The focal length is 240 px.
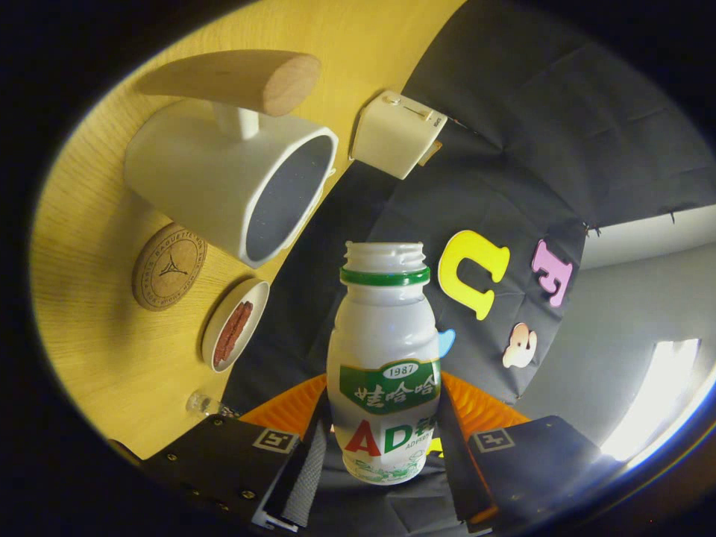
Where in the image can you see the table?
(107, 350)

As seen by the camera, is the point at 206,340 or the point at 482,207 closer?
the point at 206,340

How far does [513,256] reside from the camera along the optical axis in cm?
86.6

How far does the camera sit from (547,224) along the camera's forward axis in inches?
35.59

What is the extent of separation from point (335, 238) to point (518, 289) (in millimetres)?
771

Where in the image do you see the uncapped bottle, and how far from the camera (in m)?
[384,365], 0.089 m

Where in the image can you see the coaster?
[168, 266]

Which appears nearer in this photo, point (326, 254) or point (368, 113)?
point (368, 113)

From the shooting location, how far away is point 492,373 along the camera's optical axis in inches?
31.17

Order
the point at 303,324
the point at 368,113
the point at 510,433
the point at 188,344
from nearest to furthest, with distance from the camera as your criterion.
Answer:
the point at 510,433, the point at 188,344, the point at 368,113, the point at 303,324

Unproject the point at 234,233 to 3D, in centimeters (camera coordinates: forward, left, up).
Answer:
(7.5, 4.2, 1.4)

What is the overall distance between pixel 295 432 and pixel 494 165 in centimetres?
113.8

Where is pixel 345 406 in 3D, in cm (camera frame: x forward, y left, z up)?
(9.7, 0.8, -7.3)

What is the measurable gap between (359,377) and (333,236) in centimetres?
69.6

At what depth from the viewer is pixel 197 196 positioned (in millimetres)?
70

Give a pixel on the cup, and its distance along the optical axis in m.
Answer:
(233, 175), 0.065 m

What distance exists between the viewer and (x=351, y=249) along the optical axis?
10.2cm

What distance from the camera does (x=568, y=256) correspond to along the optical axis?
0.919 meters

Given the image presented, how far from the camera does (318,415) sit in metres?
0.092

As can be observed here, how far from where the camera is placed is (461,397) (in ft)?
0.313

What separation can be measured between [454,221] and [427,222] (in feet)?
0.367
